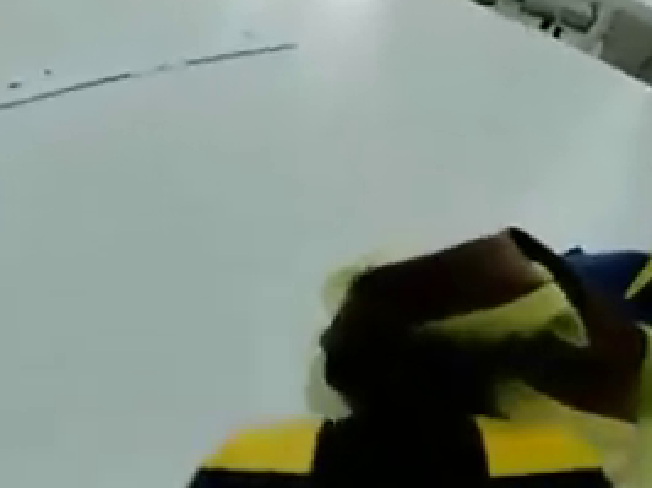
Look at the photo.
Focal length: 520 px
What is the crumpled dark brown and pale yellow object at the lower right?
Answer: A piece of cloth, possibly a garment
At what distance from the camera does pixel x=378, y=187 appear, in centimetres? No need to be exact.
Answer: 31 cm
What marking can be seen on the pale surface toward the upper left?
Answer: There is a thin, dark, broken line running across it at a slight slant, with a few small dark specks nearby.
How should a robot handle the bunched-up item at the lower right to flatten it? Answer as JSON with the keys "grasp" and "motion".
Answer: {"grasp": "pinch a loose edge or raised fold gently", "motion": "lift slowly, then pull outward to open the folds and lay it flat"}
